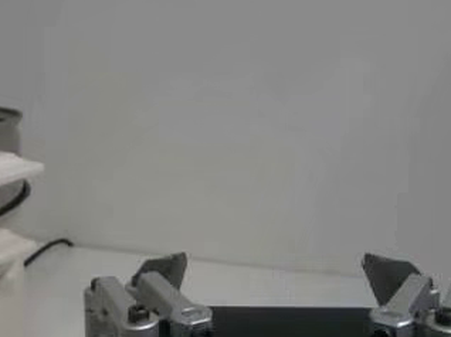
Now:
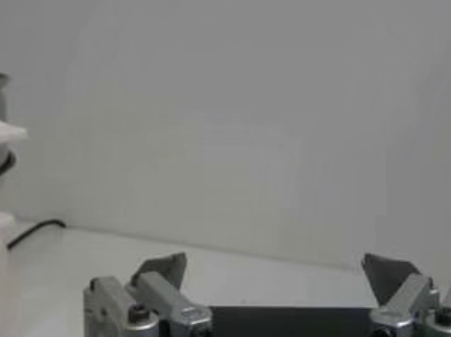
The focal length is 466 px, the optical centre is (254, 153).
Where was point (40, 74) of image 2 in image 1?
[46, 102]
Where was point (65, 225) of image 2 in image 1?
[73, 244]
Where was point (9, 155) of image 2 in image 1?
[24, 184]
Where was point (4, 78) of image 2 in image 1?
[19, 115]
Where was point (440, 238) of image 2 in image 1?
[426, 244]
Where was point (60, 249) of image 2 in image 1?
[69, 268]
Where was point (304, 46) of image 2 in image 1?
[292, 69]
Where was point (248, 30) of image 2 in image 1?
[240, 56]
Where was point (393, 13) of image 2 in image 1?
[373, 37]
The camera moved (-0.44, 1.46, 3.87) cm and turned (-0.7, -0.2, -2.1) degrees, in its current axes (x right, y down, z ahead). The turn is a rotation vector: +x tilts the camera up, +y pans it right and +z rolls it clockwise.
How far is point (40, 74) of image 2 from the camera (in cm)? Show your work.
Match in image 1: (46, 102)
Lens distortion: small
With the camera's turn undone = (46, 102) rotated by (0.7, 0.2, 2.1) degrees = (50, 89)
Disparity in y = 89 - 74 = 15 px
Pixels from centre = 89 - 153 = -64 px
Depth = (focal length × move down - pixels from centre × move ahead) / disparity = (466 × 1.46 - (-64) × 3.87) / 15 = (680.36 - (-247.68)) / 15 = 928.04 / 15 = 61.9 cm
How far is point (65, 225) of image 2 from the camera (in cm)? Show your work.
Match in image 1: (73, 244)
Lens distortion: small
With the camera's turn undone = (73, 244) rotated by (0.7, 0.2, 2.1) degrees = (72, 231)
Disparity in x = 72 - 65 = 7 px, too small to triangulate
Depth ≈ 65.4 cm
